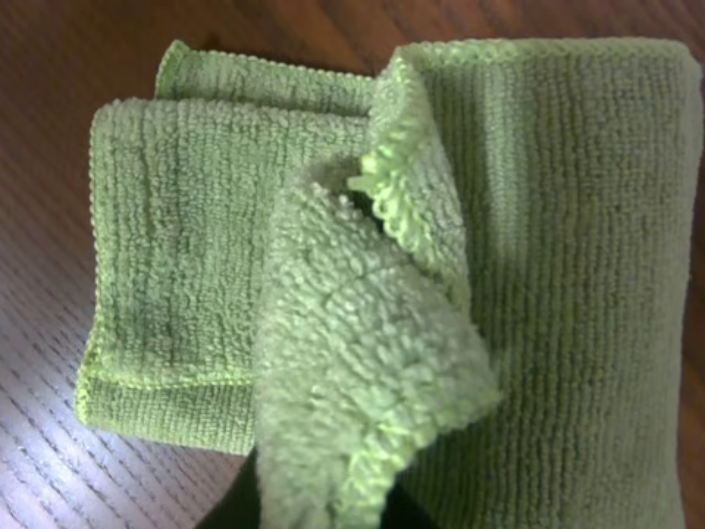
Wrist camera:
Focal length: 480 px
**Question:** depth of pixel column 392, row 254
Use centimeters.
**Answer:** Approximately 7.5 centimeters

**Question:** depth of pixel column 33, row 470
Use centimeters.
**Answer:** Approximately 14.0 centimeters

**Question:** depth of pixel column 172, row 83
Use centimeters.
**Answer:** Approximately 13.5 centimeters

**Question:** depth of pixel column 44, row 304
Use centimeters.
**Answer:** Approximately 13.9 centimeters

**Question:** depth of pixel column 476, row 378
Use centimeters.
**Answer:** Approximately 6.8 centimeters

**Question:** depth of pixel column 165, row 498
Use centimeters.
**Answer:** Approximately 14.6 centimeters

